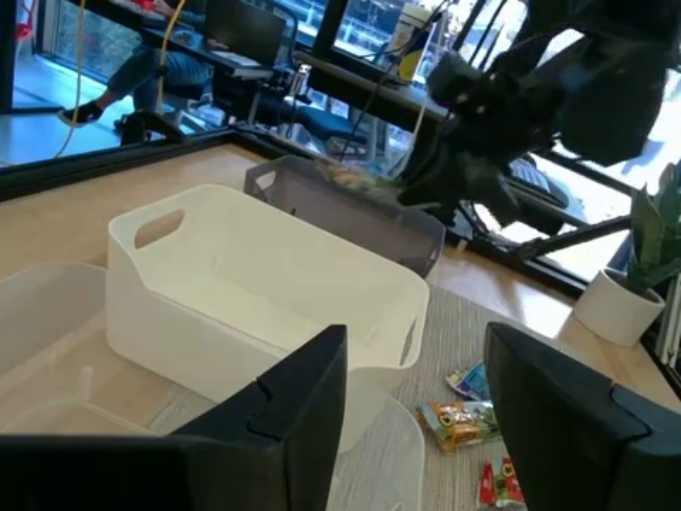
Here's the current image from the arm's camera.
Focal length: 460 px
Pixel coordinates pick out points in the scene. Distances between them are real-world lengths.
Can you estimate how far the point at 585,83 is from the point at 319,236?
22.4 cm
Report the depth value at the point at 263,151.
77.6 cm
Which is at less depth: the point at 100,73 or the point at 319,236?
the point at 319,236
